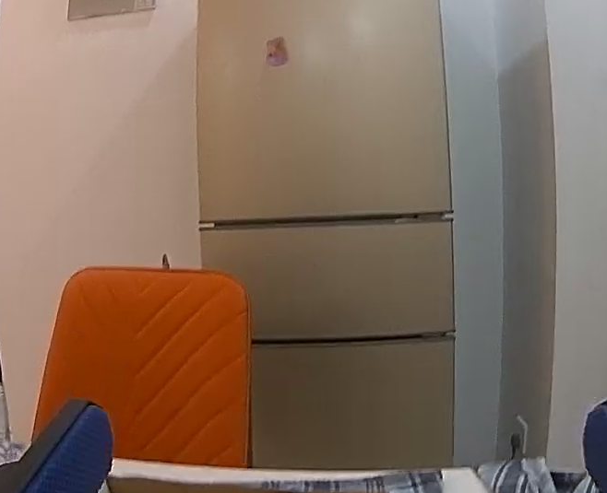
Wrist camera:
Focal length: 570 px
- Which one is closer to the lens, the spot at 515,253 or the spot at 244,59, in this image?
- The spot at 244,59
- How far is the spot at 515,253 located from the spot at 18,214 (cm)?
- 155 centimeters
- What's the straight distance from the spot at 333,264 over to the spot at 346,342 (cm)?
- 16 centimeters
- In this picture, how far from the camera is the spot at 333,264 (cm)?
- 113 centimeters
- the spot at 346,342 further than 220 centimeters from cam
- No
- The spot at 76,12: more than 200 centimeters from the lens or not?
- No
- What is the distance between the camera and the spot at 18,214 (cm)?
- 172 centimeters
